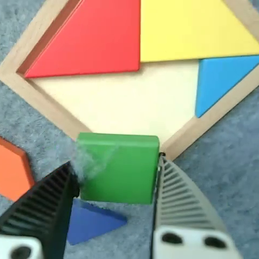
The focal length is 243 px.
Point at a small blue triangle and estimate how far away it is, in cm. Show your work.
Pixel: (218, 81)
Edge pixels: (207, 59), (232, 87)
Size in pixels = √((232 − 207)² + (87 − 59)²) = 38 px
True size ≈ 2.2 cm
Distance from the camera = focal length × true size / size in pixels = 243 × 2.2 / 38 = 14.1 cm
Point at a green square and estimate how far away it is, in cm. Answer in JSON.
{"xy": [119, 174], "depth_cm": 12.4}
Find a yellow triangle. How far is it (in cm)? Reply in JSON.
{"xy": [191, 30], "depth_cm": 13.1}
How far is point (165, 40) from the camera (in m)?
0.13
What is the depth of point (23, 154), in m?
0.17
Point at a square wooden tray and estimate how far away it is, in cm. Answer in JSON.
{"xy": [40, 105], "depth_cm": 15.1}
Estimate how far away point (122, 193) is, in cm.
12.8
